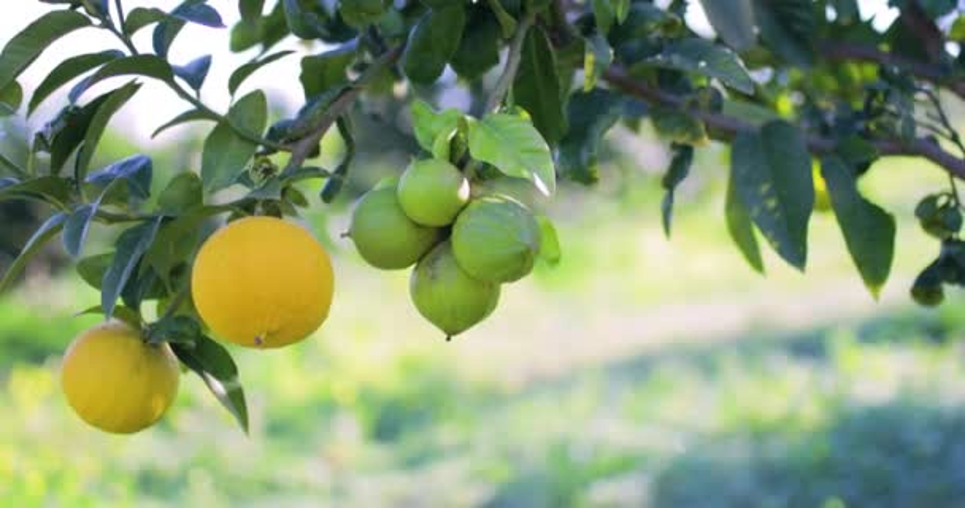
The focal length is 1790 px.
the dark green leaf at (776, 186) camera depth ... 115 cm
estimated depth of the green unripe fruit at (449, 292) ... 96 cm
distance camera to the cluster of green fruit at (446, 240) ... 100 cm
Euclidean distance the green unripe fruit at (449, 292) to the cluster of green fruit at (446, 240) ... 4 cm
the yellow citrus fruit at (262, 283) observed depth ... 96 cm
